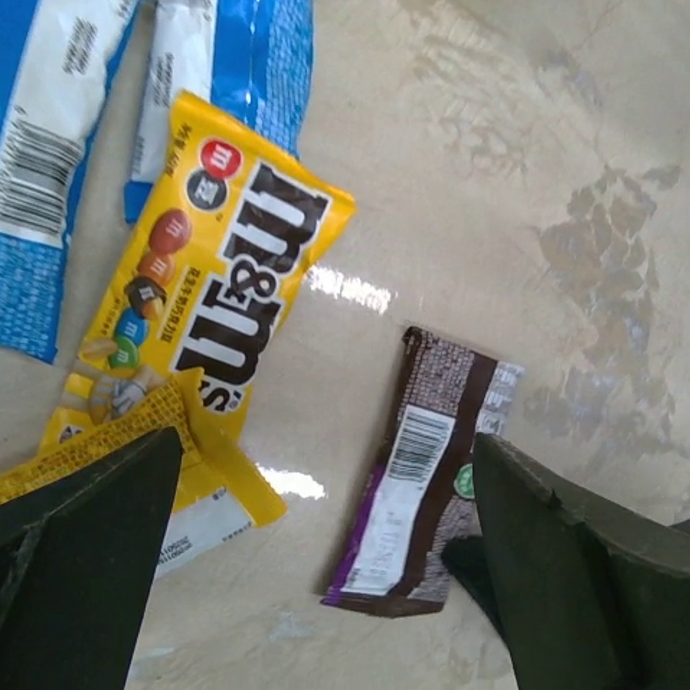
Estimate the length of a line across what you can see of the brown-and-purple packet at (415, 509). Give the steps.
Actual size ≈ 12.4 cm
Edge pixels: (383, 615), (465, 347)
Apparent size = √((465 − 383)² + (615 − 347)²) = 280 px
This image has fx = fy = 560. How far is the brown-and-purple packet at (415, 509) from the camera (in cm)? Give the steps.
Distance = focal length × actual size ÷ apparent size = 560 × 12.4 ÷ 280 = 24.8 cm
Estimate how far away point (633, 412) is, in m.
0.323
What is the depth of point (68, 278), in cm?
18.0
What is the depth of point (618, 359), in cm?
31.2
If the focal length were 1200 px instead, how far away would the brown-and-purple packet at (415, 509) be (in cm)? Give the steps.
Distance = focal length × actual size ÷ apparent size = 1200 × 12.4 ÷ 280 = 53.1 cm
